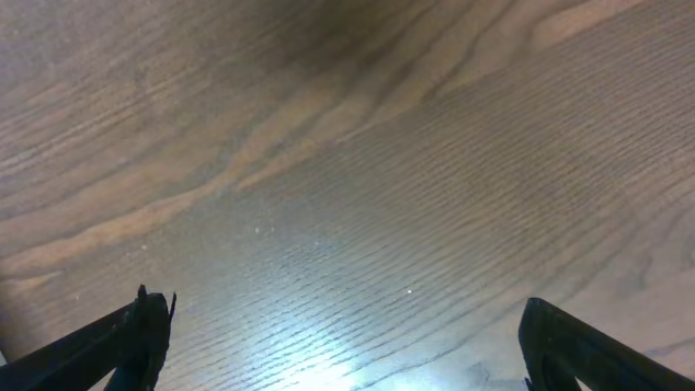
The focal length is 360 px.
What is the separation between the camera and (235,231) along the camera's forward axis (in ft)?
0.811

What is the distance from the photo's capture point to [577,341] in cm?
7.4

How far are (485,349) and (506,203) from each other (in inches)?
4.13

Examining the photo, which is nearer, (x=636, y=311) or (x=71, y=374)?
(x=71, y=374)

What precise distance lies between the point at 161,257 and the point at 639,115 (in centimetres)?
34.5

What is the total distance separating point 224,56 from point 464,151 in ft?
0.579

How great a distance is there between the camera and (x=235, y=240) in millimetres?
247

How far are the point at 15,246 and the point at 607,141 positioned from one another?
16.58 inches

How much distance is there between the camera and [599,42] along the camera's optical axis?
23.9 centimetres

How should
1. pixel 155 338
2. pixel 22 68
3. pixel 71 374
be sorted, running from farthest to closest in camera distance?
pixel 22 68 → pixel 155 338 → pixel 71 374

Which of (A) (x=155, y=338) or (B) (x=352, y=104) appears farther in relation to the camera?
(B) (x=352, y=104)

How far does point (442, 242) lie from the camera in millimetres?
247

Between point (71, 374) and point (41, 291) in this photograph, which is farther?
point (41, 291)

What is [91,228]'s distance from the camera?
24.7 centimetres

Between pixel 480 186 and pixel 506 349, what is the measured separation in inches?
4.63

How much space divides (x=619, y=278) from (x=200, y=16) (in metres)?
0.342

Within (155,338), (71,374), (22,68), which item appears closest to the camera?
(71,374)

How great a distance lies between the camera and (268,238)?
0.247 m

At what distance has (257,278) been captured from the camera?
24.9cm

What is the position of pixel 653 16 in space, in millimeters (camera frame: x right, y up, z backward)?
(205, 120, -238)

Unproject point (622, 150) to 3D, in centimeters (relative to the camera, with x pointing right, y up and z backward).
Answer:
(18.8, 3.1, -24.4)

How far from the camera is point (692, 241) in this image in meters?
0.247

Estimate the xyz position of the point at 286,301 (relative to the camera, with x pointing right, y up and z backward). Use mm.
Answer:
(-43, -75, -250)
